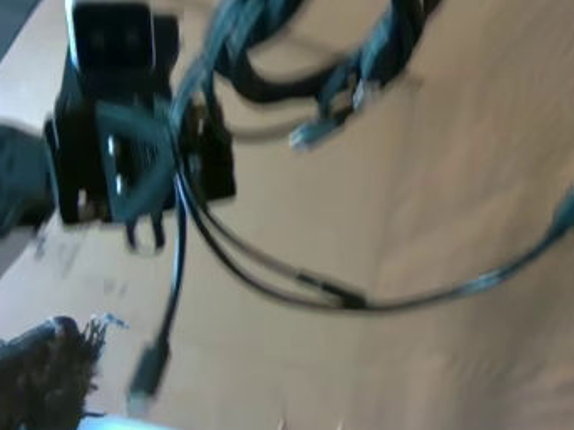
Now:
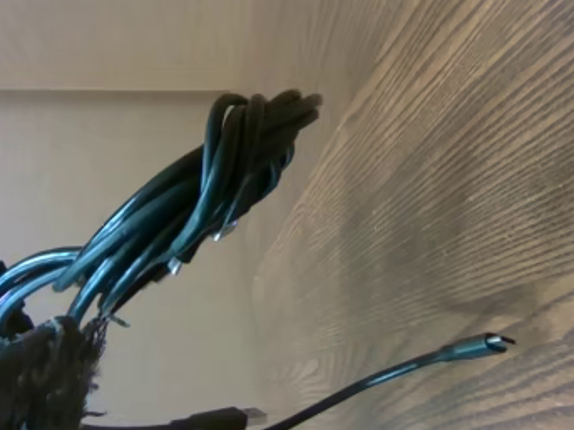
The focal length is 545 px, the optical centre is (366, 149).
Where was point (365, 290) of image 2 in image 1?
[551, 312]
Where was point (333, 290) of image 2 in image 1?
[502, 299]
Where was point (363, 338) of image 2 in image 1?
[529, 357]
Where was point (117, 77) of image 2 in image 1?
[335, 33]
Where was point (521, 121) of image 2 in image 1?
out of view
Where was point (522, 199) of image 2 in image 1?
out of view
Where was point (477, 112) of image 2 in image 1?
out of view
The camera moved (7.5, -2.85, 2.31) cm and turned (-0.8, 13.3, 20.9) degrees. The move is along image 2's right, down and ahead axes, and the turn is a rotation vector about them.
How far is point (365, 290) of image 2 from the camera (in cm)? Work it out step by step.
In image 1: (551, 312)
Lens distortion: small
Without the rotation = (551, 312) rotated by (0.8, -13.3, -20.9) degrees = (461, 245)
Disparity in x = 461 - 365 = 96 px
Pixels from centre = 461 - 366 = 95 px
Depth = (focal length * move right - pixels from centre * move ahead) / disparity = (545 * 7.5 - 95 * 2.31) / 96 = (4087.5 - 219.45) / 96 = 3868.05 / 96 = 40.3 cm
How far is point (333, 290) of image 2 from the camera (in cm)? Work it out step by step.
In image 1: (502, 299)
Lens distortion: small
Without the rotation = (502, 299) rotated by (0.8, -13.3, -20.9) degrees = (416, 252)
Disparity in x = 416 - 333 = 83 px
Pixels from centre = 416 - 366 = 50 px
Depth = (focal length * move right - pixels from centre * move ahead) / disparity = (545 * 7.5 - 50 * 2.31) / 83 = (4087.5 - 115.5) / 83 = 3972 / 83 = 47.9 cm
